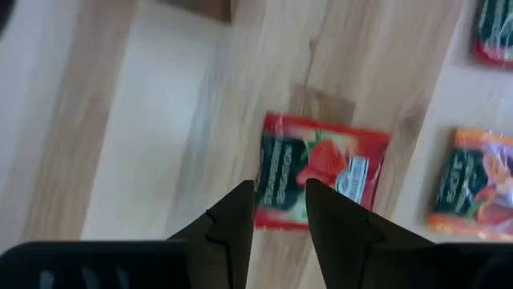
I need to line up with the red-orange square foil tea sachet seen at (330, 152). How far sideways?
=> From here, 31 mm right.
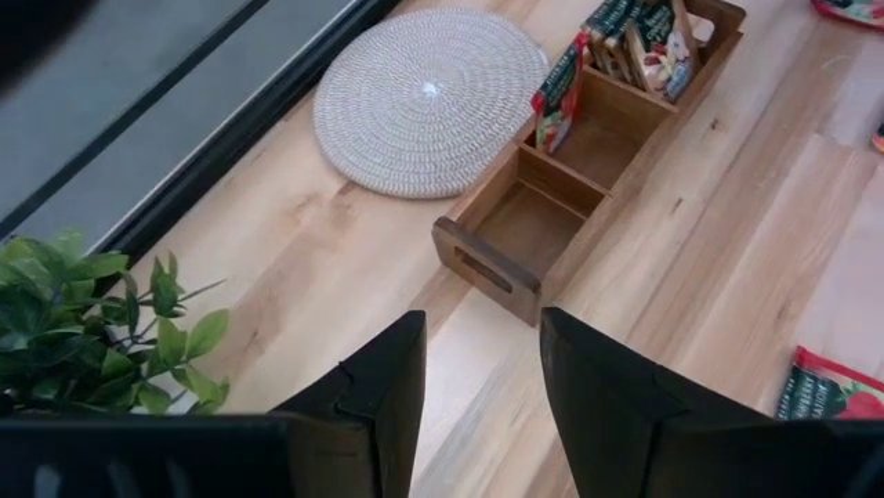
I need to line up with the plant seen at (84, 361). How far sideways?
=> From here, 181 mm left.
